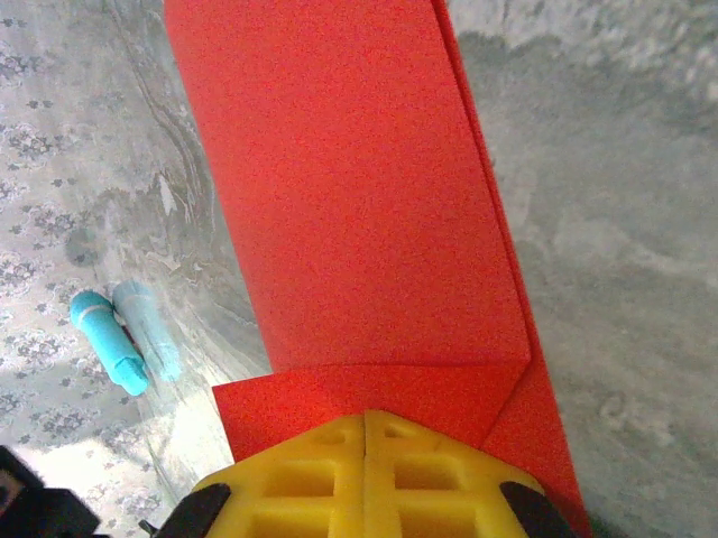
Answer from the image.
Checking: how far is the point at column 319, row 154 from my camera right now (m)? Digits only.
0.086
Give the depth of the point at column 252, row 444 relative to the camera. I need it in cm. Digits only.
12.9
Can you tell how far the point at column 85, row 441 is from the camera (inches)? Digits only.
25.7
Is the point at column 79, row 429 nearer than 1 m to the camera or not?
yes
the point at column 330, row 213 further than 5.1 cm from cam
yes
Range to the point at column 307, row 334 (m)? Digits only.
0.112
